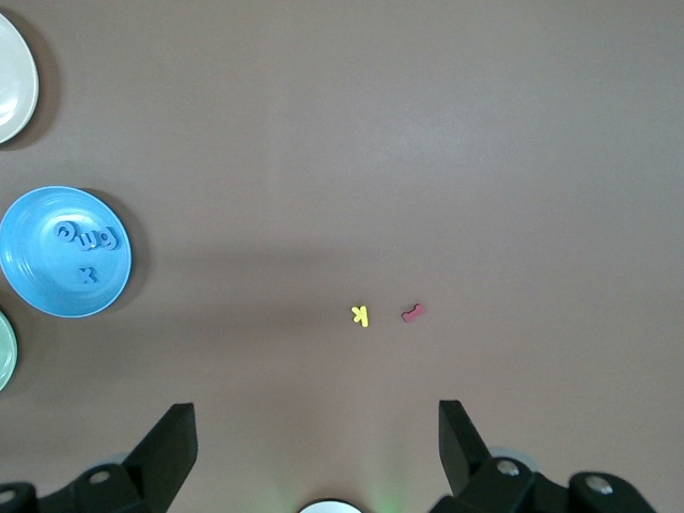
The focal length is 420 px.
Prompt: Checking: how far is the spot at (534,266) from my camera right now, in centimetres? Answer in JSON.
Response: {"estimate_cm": 62.8}

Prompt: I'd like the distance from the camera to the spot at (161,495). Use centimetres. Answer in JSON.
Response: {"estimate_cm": 12.1}

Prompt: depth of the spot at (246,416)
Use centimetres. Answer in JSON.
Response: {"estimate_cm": 67.9}

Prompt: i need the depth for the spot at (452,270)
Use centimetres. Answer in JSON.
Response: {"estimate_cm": 63.2}

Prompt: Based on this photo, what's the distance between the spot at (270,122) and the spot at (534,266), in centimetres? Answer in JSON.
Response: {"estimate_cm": 45.0}

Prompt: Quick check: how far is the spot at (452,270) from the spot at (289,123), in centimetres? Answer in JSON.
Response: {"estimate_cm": 32.8}

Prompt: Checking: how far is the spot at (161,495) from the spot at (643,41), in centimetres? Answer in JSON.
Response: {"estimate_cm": 74.9}

